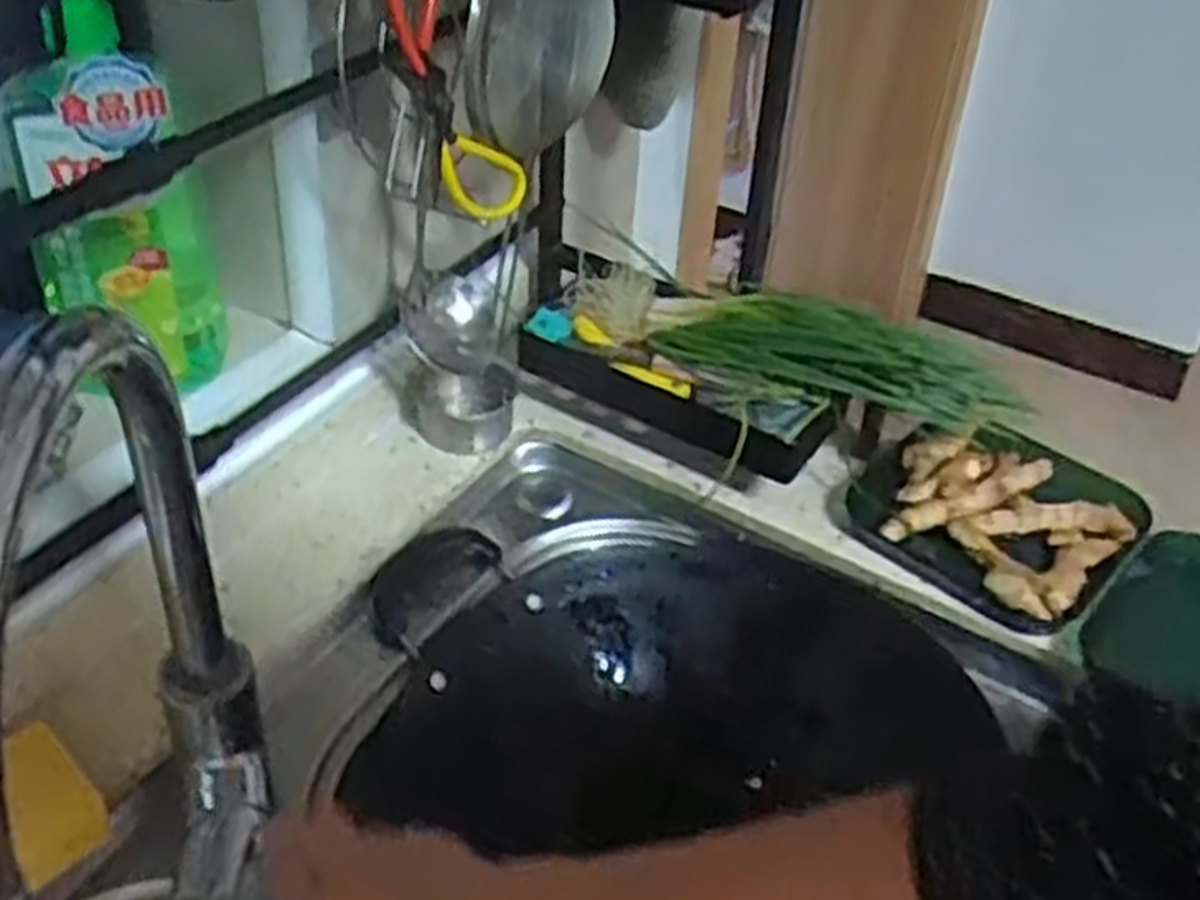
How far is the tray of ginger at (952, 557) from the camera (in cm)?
74.7
